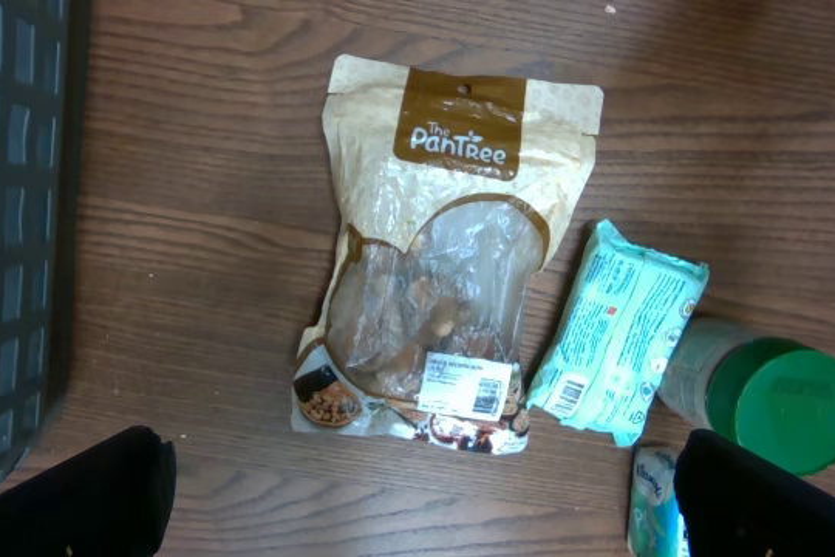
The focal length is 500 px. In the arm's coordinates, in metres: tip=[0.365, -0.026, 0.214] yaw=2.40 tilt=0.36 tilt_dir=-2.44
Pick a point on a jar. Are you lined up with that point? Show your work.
Jar: pixel (758, 387)
Spot straight below the gripper: (391, 305)
Gap right in the picture: about 0.178 m
Gap up in the picture: about -0.032 m
Picture right, in the arm's axes = (cos(yaw), sin(yaw)) = (cos(2.40), sin(2.40)) = (-0.737, 0.675)
Picture up, in the arm's axes = (-sin(yaw), cos(yaw)) = (-0.675, -0.737)
Move = gap right * picture right + gap up * picture up = 0.178 * (-0.737, 0.675) + (-0.032) * (-0.675, -0.737) = (-0.110, 0.144) m
New position = tip + move = (0.365, -0.026) + (-0.110, 0.144) = (0.255, 0.118) m
Length of the move = sqrt((-0.110)^2 + 0.144^2) = 0.181 m
Lined up (within 0.02 m)? 0.181 >= 0.02, so no
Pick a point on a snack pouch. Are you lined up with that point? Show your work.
Snack pouch: pixel (463, 152)
Spot straight below the gripper: (391, 305)
Gap right in the picture: about 0.039 m
Gap up in the picture: about 0.085 m
Picture right, in the arm's axes = (cos(yaw), sin(yaw)) = (cos(2.40), sin(2.40)) = (-0.737, 0.675)
Picture up, in the arm's axes = (-sin(yaw), cos(yaw)) = (-0.675, -0.737)
Move = gap right * picture right + gap up * picture up = 0.039 * (-0.737, 0.675) + 0.085 * (-0.675, -0.737) = (-0.086, -0.036) m
New position = tip + move = (0.365, -0.026) + (-0.086, -0.036) = (0.279, -0.062) m
Length of the move = sqrt((-0.086)^2 + (-0.036)^2) = 0.093 m
Lined up (within 0.02 m)? 0.093 >= 0.02, so no
